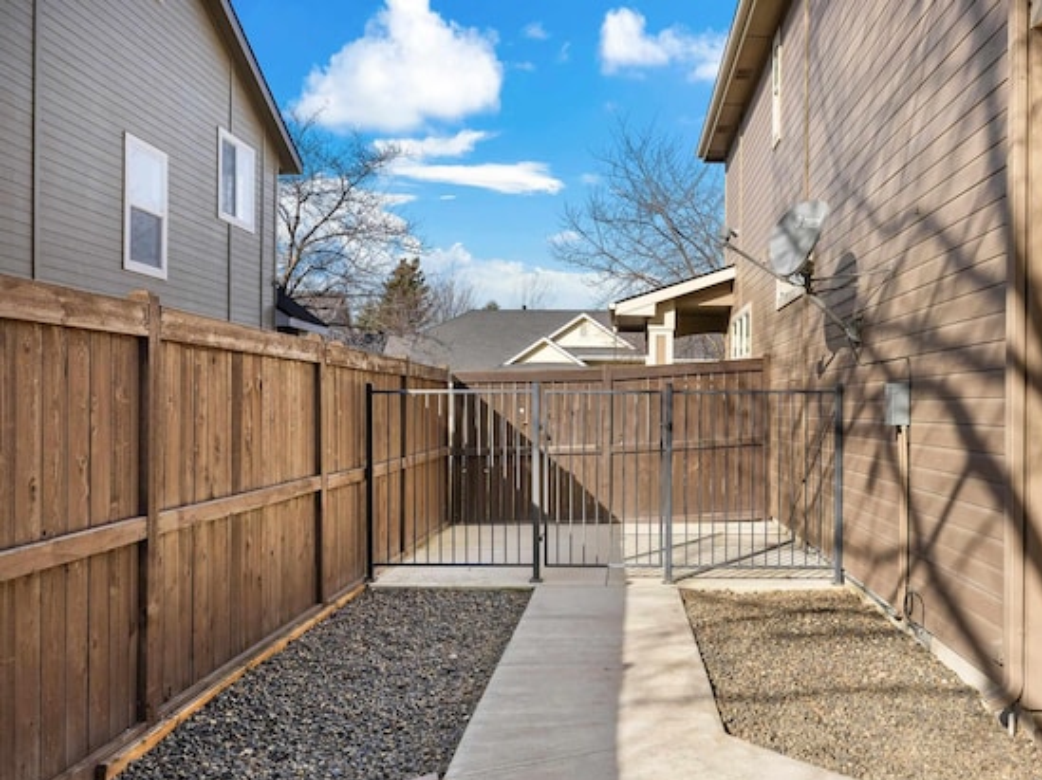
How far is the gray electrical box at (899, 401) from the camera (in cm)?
482.8
